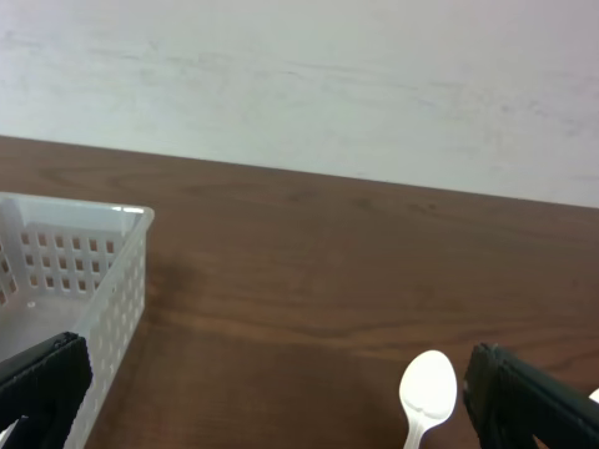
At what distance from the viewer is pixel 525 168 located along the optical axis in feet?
1.99

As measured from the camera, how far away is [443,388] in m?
0.29

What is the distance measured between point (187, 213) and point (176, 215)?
1.3cm

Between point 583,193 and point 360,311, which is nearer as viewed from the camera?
point 360,311

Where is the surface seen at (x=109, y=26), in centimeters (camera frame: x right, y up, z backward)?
(-24.5, 25.5, -50.4)

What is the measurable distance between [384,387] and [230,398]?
0.11m

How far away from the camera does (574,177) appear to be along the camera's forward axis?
613 mm

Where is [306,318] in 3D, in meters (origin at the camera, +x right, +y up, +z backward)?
(0.006, -0.082, -0.353)

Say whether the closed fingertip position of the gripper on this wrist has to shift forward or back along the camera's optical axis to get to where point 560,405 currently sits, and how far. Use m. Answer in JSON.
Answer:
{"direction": "back", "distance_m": 0.026}

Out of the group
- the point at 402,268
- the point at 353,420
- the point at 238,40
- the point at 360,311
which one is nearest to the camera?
the point at 353,420

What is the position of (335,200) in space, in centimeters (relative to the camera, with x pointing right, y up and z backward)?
(4.7, 3.3, -55.5)

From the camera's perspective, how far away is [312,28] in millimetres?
507

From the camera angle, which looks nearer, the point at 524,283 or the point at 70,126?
the point at 524,283

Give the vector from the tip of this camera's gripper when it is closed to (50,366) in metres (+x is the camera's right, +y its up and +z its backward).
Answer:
(-0.044, 0.006, 0.017)

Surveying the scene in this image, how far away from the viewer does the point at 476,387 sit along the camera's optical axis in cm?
9.4

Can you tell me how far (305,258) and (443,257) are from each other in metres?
0.16

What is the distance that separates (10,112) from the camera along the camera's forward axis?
565mm

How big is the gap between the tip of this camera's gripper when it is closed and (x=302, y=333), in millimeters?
249

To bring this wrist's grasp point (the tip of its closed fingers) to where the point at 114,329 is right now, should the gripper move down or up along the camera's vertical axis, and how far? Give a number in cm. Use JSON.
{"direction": "down", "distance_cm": 3.3}

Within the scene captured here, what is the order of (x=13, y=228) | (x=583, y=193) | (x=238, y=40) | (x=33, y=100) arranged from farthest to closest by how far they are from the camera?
(x=583, y=193), (x=33, y=100), (x=238, y=40), (x=13, y=228)

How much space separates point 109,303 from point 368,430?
186 mm

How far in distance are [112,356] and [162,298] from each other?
91 millimetres

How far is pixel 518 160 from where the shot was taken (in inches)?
23.59

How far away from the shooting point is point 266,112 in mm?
562

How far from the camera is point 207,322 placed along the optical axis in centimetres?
33.3

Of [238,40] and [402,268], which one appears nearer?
[402,268]

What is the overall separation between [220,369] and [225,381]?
11 mm
